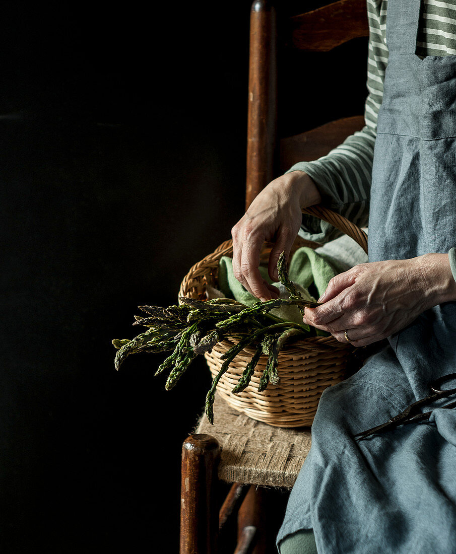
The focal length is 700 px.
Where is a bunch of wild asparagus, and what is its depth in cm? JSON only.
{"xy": [212, 328], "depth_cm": 77.9}
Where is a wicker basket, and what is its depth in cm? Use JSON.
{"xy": [294, 357], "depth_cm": 80.6}
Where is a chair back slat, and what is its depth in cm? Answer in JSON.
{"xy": [317, 140], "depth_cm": 113.5}
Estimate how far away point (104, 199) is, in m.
1.130
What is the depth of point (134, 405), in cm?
123.8
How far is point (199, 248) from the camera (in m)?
1.239
